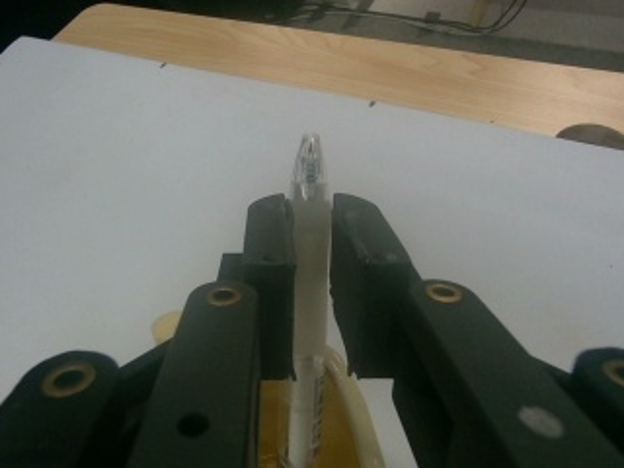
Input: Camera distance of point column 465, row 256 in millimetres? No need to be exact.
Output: 249
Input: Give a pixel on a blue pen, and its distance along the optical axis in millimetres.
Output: not visible
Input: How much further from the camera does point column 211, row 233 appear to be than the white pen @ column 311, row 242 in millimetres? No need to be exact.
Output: 174
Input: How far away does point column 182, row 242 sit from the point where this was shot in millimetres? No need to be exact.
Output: 274
